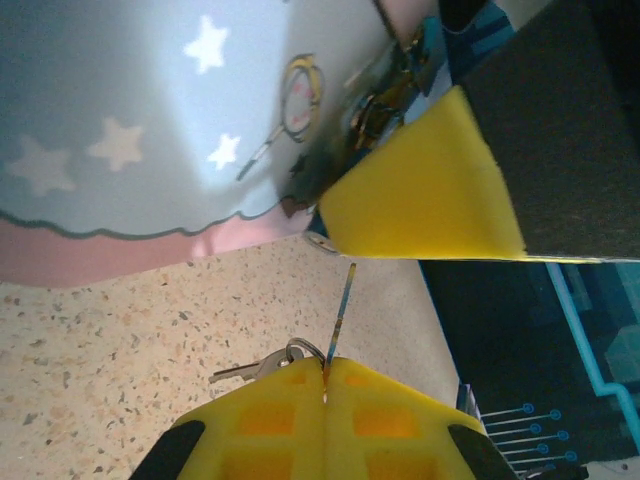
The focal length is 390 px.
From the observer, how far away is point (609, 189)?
0.075 metres

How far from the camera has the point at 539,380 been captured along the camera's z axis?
681 mm

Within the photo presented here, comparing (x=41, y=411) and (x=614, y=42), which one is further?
(x=41, y=411)

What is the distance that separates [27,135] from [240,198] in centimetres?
3.6

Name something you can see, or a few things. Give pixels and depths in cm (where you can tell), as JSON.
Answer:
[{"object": "padlock", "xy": [375, 108], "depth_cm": 10.2}, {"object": "key", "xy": [270, 365]}, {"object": "cartoon tin", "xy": [150, 120], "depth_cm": 4.9}]

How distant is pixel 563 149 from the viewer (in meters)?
0.074

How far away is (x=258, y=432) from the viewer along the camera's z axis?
2.70 inches

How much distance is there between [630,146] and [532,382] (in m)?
0.741

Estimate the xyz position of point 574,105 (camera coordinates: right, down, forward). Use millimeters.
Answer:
(49, -26, 74)

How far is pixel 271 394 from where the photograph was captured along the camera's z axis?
0.240 feet

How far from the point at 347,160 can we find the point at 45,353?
0.106m

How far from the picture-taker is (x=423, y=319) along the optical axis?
1.903 ft

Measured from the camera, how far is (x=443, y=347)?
646 millimetres

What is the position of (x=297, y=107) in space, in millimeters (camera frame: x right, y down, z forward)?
(-4, -25, 73)

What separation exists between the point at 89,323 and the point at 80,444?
3.7 centimetres

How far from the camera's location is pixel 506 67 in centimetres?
7.5

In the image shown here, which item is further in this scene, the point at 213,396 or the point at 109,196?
the point at 213,396

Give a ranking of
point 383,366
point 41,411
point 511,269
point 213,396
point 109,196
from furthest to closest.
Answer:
1. point 511,269
2. point 383,366
3. point 213,396
4. point 41,411
5. point 109,196
